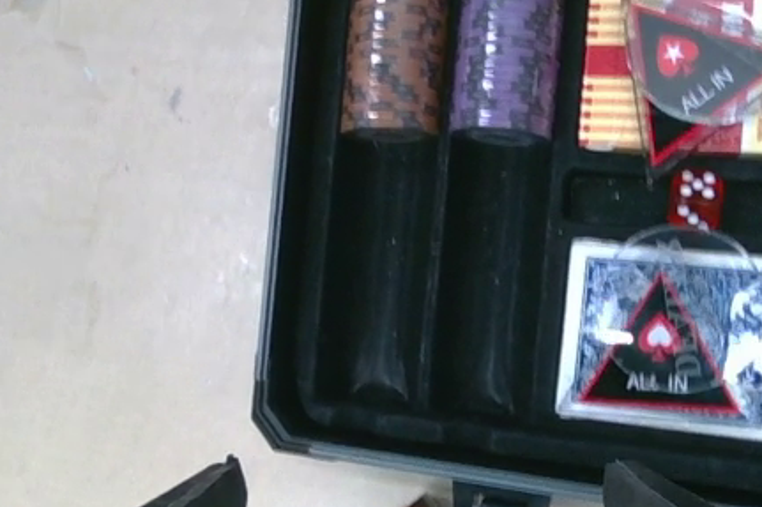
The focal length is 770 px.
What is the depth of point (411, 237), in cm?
32.5
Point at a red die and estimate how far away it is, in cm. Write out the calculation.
Location: (695, 202)
Opposite edges: (692, 227), (700, 169)
Size in the image = √((700 - 692)² + (227 - 169)²) = 59 px
Actual size ≈ 2.2 cm
Depth = focal length × actual size / size in the image = 770 × 2.2 / 59 = 28.7 cm
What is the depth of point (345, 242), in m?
0.318
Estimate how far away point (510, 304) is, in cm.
31.2
